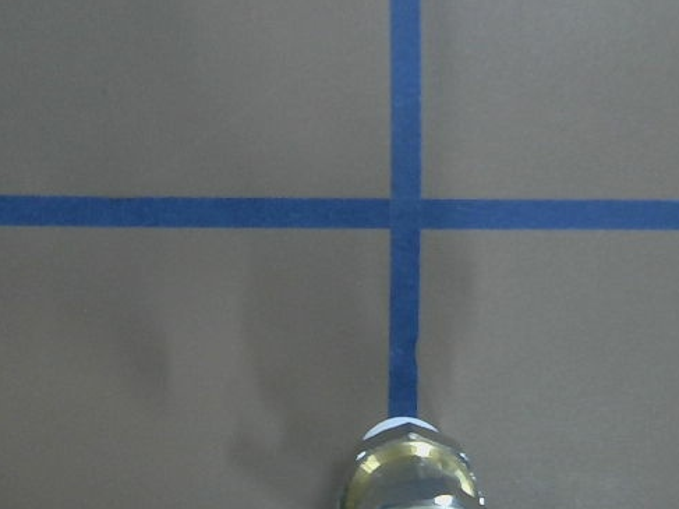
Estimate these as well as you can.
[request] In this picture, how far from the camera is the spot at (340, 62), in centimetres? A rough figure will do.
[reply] 21 centimetres.
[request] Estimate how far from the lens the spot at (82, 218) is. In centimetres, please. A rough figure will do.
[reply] 22 centimetres.
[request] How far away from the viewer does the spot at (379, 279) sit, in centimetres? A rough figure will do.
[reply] 22 centimetres.
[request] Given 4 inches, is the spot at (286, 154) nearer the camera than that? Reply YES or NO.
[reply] NO.
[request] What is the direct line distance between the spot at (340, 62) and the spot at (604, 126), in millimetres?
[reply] 89 millimetres.
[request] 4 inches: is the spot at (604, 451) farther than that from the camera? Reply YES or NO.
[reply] YES.
